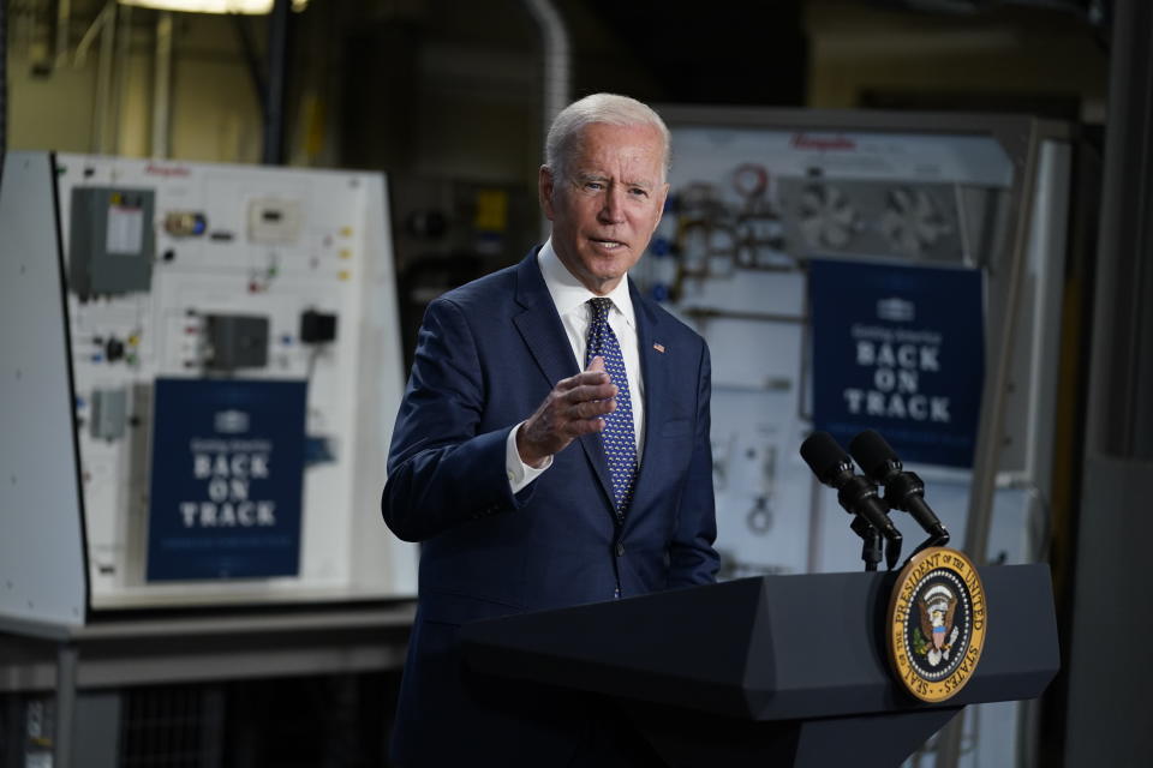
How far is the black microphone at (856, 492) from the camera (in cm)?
362.5
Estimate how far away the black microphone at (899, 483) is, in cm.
366.2
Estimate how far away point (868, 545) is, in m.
3.609
